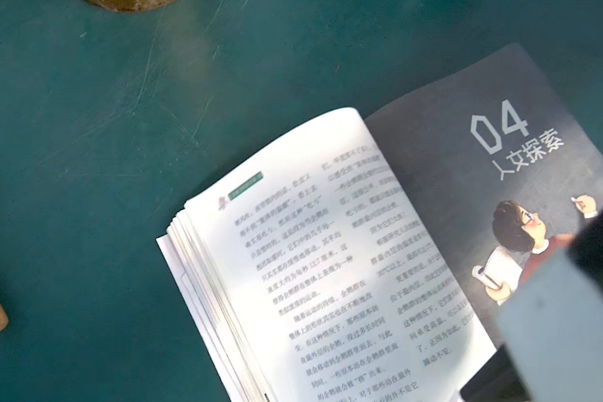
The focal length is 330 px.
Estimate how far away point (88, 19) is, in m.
0.283
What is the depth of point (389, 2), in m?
0.290
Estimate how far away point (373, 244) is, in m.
0.227
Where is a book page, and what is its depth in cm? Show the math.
Position in the image: (362, 328)
Edge pixels: (274, 395), (460, 288)
Apparent size = √((460 - 274)² + (395 - 288)²) = 215 px
True size ≈ 14.5 cm
Distance from the camera = focal length · true size / apparent size = 330 · 14.5 / 215 = 22.3 cm
